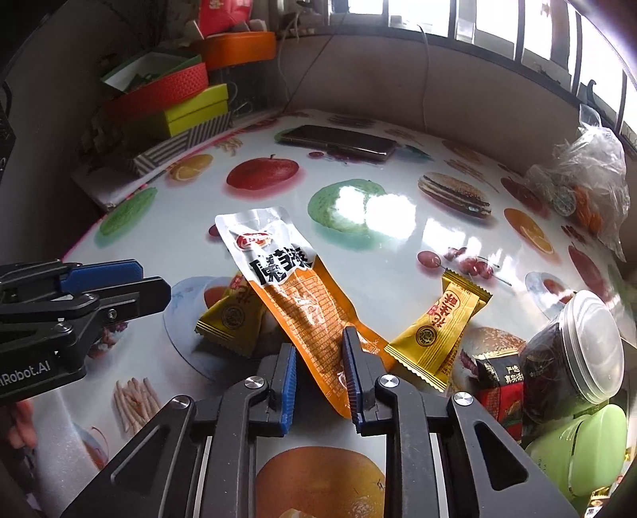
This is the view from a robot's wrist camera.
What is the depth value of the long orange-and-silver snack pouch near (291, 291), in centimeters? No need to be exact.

11 cm.

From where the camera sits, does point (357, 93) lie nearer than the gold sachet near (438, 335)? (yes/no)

No.

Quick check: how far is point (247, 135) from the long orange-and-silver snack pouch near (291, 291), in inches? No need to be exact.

14 in.

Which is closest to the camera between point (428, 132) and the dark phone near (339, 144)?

The dark phone near (339, 144).

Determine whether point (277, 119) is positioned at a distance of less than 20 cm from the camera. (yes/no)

No.

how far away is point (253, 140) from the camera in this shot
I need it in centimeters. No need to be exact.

34 cm.

